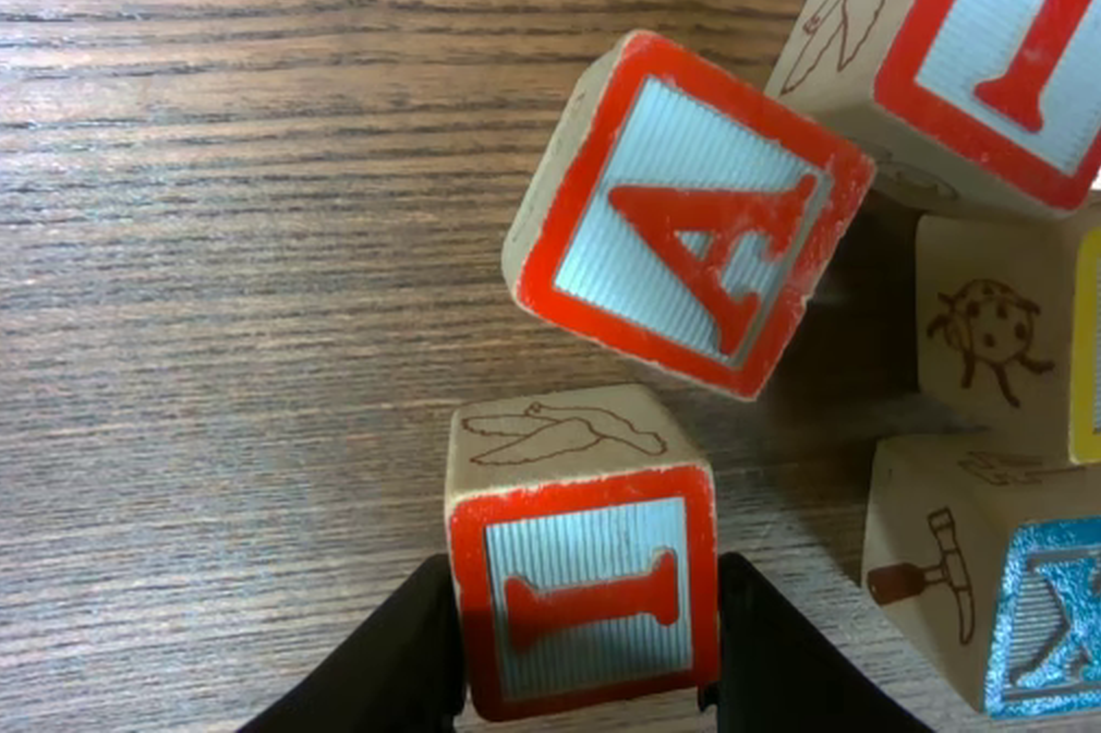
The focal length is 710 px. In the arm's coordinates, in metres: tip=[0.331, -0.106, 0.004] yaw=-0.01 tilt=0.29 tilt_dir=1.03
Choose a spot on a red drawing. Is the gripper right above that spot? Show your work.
Red drawing: at (543, 611)
Going straight down, the gripper lands at: (585, 592)
Offset right in the image: about -0.006 m
Offset up in the image: about 0.006 m, ignoring height (the point only appears below the landing spot because of the viewpoint)
Image right, in the arm's axes = (cos(yaw), sin(yaw)) = (cos(-0.01), sin(-0.01)) = (1.000, -0.010)
Image up, in the arm's axes = (-sin(yaw), cos(yaw)) = (0.010, 1.000)
Move = offset right * image right + offset up * image up = -0.006 * (1.000, -0.010) + 0.006 * (0.010, 1.000) = (-0.006, 0.006) m
Target = tip + move = (0.331, -0.106) + (-0.006, 0.006) = (0.325, -0.100) m
Distance to move = sqrt((-0.006)^2 + 0.006^2) = 0.008 m
Lined up (within 0.02 m)? 0.008 < 0.02, so yes
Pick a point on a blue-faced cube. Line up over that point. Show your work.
Blue-faced cube: at (1030, 550)
Going straight down, the gripper lands at: (585, 592)
Offset right in the image: about 0.055 m
Offset up in the image: about 0.010 m
Image right, in the arm's axes = (cos(yaw), sin(yaw)) = (cos(-0.01), sin(-0.01)) = (1.000, -0.010)
Image up, in the arm's axes = (-sin(yaw), cos(yaw)) = (0.010, 1.000)
Move = offset right * image right + offset up * image up = 0.055 * (1.000, -0.010) + 0.010 * (0.010, 1.000) = (0.055, 0.009) m
Target = tip + move = (0.331, -0.106) + (0.055, 0.009) = (0.386, -0.097) m
Distance to move = sqrt(0.055^2 + 0.009^2) = 0.056 m
Lined up before moving (within 0.02 m)? 0.056 >= 0.02, so no
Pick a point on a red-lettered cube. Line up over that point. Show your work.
Red-lettered cube: at (975, 55)
Going straight down, the gripper lands at: (585, 592)
Offset right in the image: about 0.037 m
Offset up in the image: about 0.066 m
Image right, in the arm's axes = (cos(yaw), sin(yaw)) = (cos(-0.01), sin(-0.01)) = (1.000, -0.010)
Image up, in the arm's axes = (-sin(yaw), cos(yaw)) = (0.010, 1.000)
Move = offset right * image right + offset up * image up = 0.037 * (1.000, -0.010) + 0.066 * (0.010, 1.000) = (0.038, 0.066) m
Target = tip + move = (0.331, -0.106) + (0.038, 0.066) = (0.369, -0.040) m
Distance to move = sqrt(0.038^2 + 0.066^2) = 0.076 m
Lined up before moving (within 0.02 m)? 0.076 >= 0.02, so no
